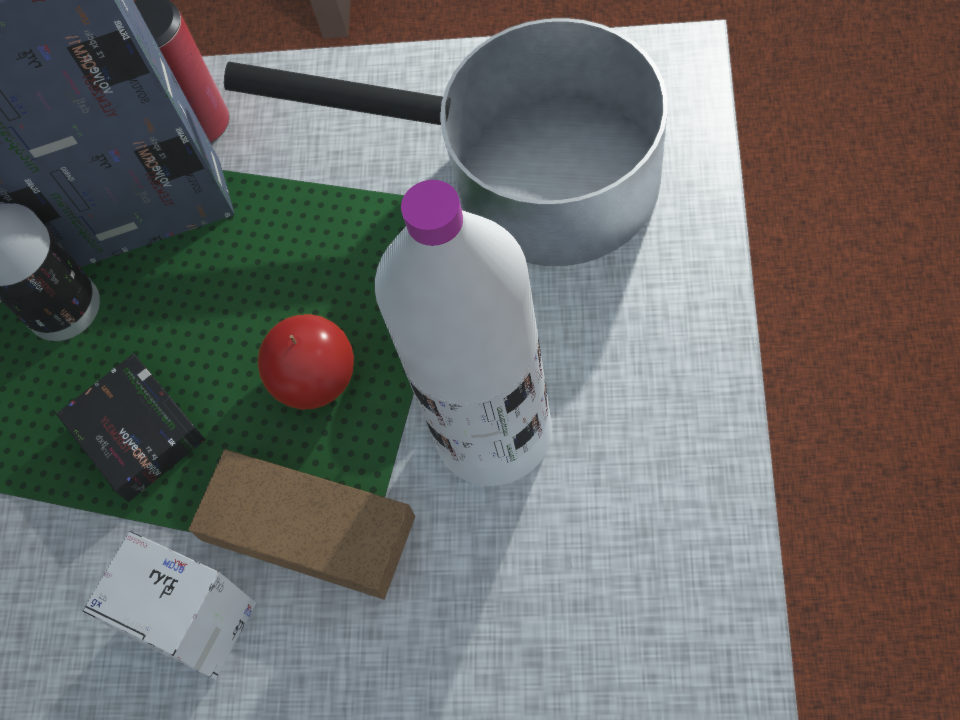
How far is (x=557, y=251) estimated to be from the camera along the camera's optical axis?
910 mm

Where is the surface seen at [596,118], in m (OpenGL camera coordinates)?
(0.097, 0.201, -0.983)

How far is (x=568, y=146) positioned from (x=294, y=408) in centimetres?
31.2

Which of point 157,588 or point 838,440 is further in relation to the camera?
point 838,440

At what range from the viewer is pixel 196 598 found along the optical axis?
76.0 centimetres

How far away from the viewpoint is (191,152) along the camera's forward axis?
35.50 inches

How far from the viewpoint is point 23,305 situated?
0.898m

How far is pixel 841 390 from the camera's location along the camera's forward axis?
1.800 m

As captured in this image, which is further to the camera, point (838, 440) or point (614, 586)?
point (838, 440)

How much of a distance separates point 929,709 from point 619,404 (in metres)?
0.979

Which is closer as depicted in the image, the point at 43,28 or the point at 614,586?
the point at 43,28

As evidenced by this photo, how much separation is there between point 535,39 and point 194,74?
0.276 m

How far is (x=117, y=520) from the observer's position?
88.3 cm

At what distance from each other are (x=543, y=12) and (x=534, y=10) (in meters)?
0.018

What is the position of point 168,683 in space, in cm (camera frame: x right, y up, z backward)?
(-21.8, -22.7, -82.6)

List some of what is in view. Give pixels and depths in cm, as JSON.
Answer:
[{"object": "bottle", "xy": [466, 336], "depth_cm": 64.7}, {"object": "pot", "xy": [529, 131], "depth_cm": 98.5}]

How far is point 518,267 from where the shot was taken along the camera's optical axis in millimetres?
659

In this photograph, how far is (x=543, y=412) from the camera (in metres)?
0.812
